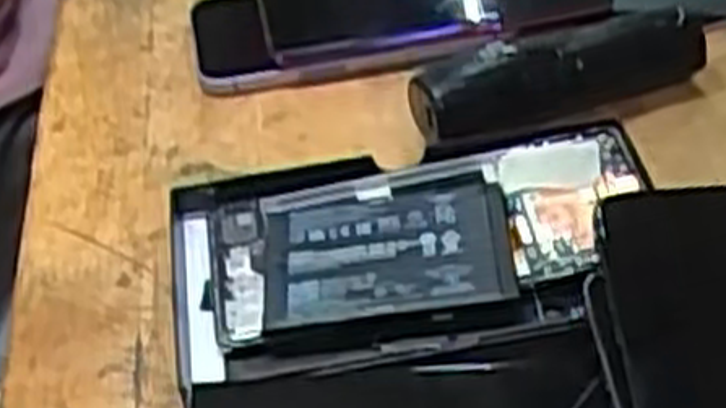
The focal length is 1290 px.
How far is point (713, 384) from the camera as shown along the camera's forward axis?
14.82 inches

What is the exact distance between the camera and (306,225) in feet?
1.540

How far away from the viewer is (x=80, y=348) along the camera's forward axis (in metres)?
0.455

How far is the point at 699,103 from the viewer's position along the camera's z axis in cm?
51.7

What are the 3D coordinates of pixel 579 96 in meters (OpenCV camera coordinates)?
(0.086, -0.043, 0.509)

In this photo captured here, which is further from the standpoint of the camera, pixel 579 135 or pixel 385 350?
pixel 579 135

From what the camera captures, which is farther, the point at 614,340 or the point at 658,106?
the point at 658,106

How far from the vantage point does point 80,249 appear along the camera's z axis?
1.611 feet

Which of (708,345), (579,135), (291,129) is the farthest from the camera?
(291,129)

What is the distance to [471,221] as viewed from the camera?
458 mm

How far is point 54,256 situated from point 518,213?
0.567ft

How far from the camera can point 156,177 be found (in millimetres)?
515

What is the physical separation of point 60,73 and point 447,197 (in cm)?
19.6

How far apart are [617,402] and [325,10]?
239 millimetres

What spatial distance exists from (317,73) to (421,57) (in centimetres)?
4.4

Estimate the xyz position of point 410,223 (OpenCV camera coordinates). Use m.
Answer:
(0.017, 0.007, 0.461)

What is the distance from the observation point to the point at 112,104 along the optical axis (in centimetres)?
55.3

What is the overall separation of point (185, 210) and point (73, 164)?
60mm

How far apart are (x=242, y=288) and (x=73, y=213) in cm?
8.9

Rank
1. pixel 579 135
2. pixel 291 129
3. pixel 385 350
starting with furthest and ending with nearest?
pixel 291 129
pixel 579 135
pixel 385 350

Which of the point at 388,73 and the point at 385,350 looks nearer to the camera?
the point at 385,350

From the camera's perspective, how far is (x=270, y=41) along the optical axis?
561 mm

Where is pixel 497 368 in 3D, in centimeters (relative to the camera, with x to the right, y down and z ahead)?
(4.4, 5.4, 41.9)
